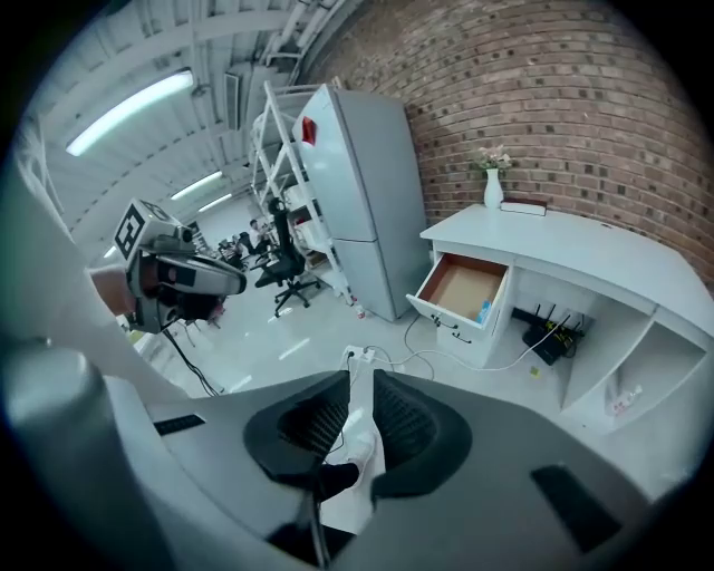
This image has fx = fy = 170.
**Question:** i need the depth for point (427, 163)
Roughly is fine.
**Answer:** About 1.0 m.

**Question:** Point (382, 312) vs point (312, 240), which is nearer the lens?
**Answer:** Point (382, 312).

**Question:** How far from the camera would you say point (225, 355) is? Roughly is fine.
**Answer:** About 1.6 m.

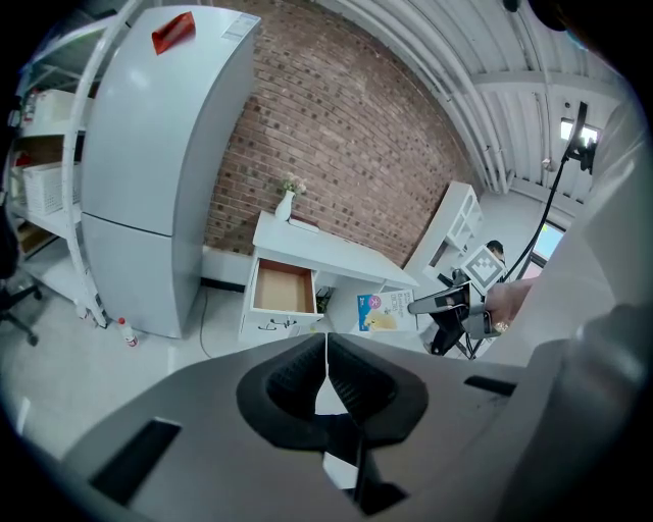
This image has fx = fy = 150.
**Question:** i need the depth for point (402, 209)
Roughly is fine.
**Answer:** About 1.6 m.

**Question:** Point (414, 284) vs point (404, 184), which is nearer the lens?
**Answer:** Point (414, 284).

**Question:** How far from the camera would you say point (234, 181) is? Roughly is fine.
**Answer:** About 0.9 m.

